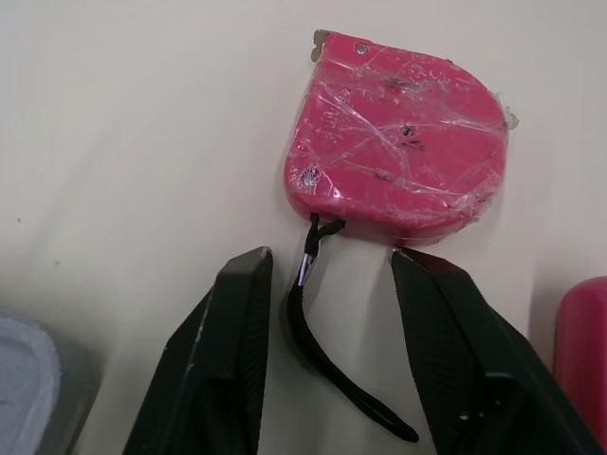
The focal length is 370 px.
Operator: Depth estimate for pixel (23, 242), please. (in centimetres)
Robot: approx. 10.6 centimetres
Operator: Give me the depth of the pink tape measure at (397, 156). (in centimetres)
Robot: approx. 10.1 centimetres
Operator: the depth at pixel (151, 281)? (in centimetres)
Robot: approx. 10.1 centimetres
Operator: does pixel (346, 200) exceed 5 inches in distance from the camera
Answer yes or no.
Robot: no
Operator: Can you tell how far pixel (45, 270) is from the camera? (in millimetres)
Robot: approx. 102 millimetres
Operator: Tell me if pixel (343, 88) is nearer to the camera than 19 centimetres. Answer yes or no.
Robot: yes
